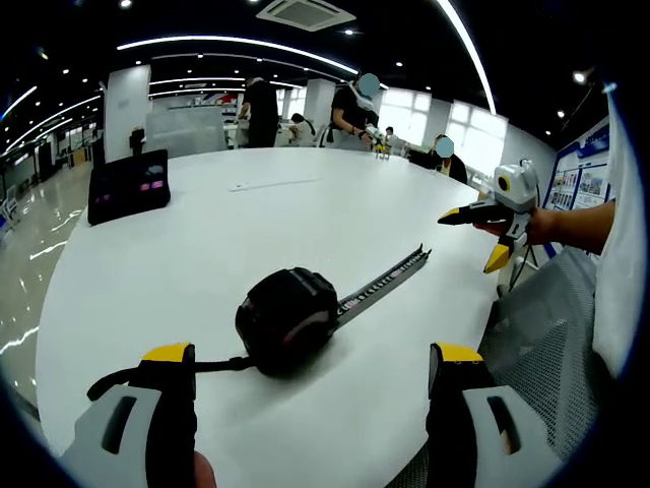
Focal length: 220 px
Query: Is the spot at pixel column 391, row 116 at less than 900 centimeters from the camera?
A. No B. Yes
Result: B.
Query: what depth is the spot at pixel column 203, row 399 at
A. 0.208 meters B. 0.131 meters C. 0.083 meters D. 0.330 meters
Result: B.
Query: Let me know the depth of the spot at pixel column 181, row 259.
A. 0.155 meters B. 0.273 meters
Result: B.
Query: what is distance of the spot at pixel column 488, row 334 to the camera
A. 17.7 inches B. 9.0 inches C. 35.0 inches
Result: B.
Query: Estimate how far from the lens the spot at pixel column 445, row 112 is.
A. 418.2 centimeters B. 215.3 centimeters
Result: A.
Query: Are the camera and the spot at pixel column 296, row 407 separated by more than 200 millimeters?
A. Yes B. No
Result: B.
